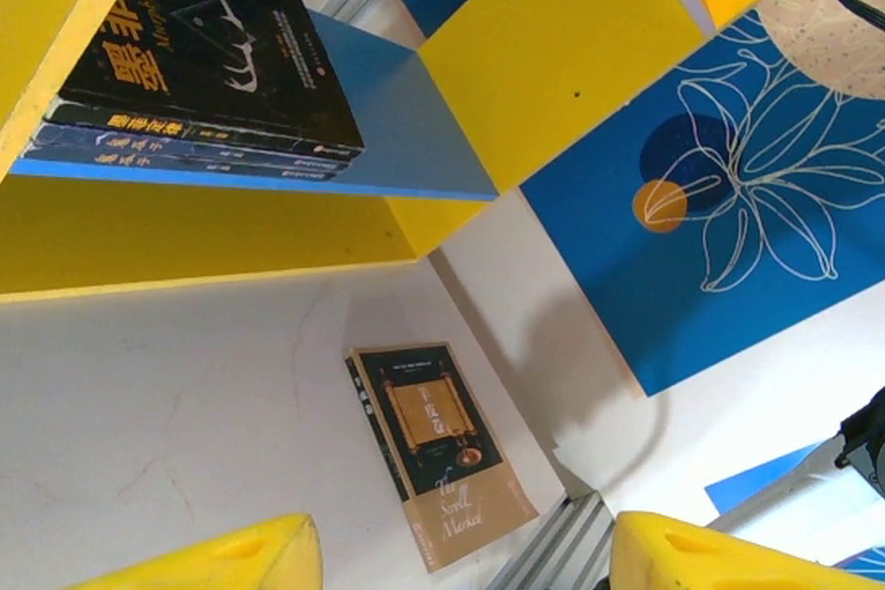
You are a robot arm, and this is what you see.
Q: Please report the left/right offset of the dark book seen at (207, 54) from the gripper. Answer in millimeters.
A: Left: 143 millimetres.
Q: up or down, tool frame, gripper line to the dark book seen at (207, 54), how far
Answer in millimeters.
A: Up: 45 millimetres.
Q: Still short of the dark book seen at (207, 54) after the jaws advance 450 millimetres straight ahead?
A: No.
